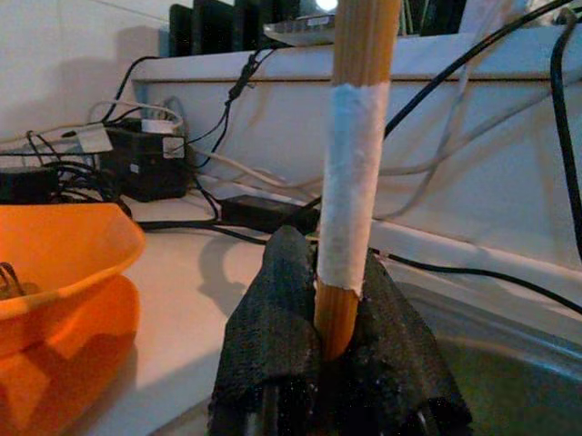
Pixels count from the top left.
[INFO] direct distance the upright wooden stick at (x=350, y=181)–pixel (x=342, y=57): 1.8cm
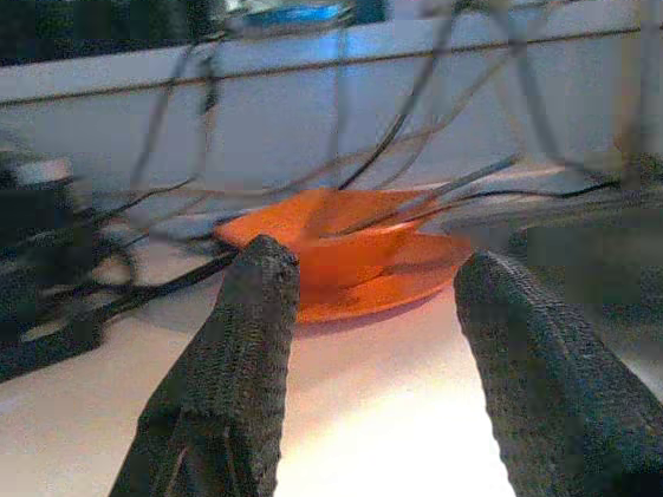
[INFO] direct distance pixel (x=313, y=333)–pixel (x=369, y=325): 4.1cm
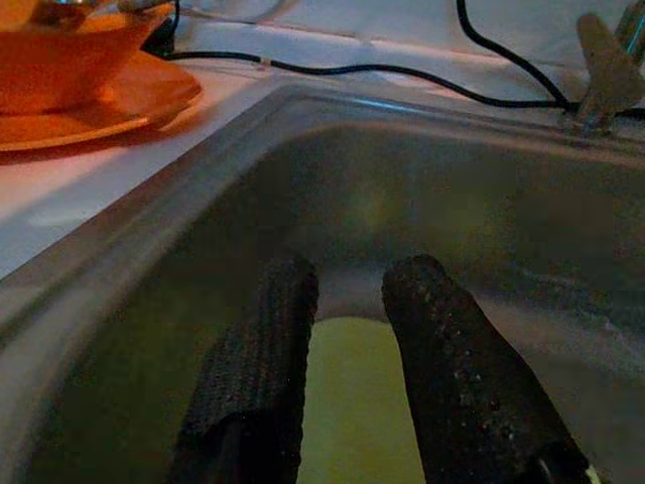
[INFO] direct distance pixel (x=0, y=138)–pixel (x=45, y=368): 16.2cm
